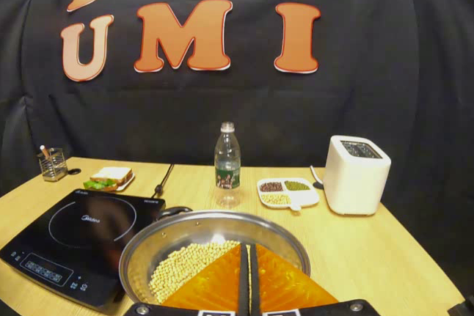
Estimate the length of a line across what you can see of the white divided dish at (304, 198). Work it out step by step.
Actual span ≈ 15.1 cm
Edges: (258, 193), (318, 193)
Apparent span = 318 - 258 = 60 px
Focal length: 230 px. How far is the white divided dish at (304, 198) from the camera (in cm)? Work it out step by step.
Distance from the camera = focal length · actual span / apparent span = 230 · 15.1 / 60 = 57.9 cm
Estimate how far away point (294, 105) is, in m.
0.787
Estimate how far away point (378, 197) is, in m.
0.442
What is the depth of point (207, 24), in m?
0.689
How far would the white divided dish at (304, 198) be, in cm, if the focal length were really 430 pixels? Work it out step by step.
Distance from the camera = focal length · actual span / apparent span = 430 · 15.1 / 60 = 108.2 cm
